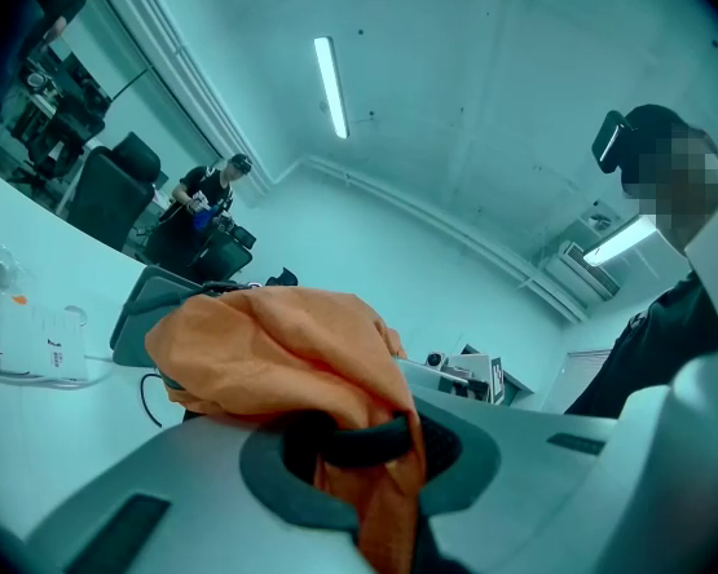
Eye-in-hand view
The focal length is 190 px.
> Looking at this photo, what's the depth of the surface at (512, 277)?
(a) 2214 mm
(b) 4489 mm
a
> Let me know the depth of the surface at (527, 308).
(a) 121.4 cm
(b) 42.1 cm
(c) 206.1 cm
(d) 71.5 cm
c
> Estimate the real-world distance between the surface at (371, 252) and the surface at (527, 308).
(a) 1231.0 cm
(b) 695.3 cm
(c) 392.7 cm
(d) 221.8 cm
d
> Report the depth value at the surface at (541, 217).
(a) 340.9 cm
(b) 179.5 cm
b
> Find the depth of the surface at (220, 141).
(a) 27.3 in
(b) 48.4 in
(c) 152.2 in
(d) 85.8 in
d
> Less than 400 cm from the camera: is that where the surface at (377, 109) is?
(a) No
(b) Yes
b
